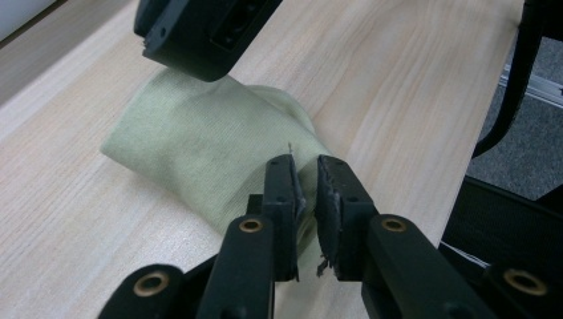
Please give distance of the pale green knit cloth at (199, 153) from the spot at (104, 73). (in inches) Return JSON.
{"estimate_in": 3.4}

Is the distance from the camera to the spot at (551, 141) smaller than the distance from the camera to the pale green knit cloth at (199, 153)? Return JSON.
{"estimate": false}

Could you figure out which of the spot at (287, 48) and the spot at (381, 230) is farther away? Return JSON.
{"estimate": "spot at (287, 48)"}

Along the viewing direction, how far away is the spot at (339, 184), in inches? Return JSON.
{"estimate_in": 3.1}

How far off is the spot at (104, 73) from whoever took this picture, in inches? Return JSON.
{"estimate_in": 5.9}

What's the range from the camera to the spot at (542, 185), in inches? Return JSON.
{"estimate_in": 27.6}

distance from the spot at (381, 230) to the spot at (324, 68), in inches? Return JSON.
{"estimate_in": 4.4}

